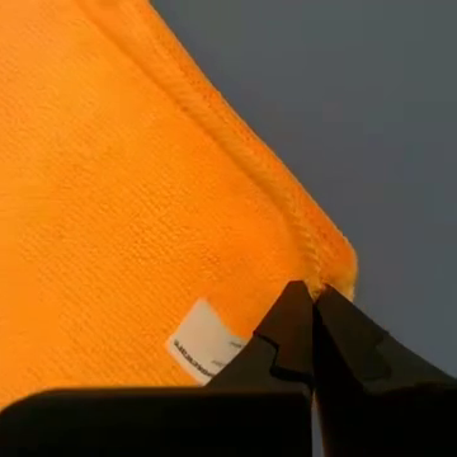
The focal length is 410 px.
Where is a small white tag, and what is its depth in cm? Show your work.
Location: (201, 343)
Opposite edges: (180, 364), (221, 322)
Size in pixels = sqrt((221 - 180)^2 + (364 - 322)^2) = 59 px
Real size: about 1.7 cm
Distance = focal length * real size / size in pixels = 410 * 1.7 / 59 = 11.8 cm
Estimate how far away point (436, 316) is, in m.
0.124
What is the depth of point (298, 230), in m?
0.121
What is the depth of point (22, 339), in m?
0.121
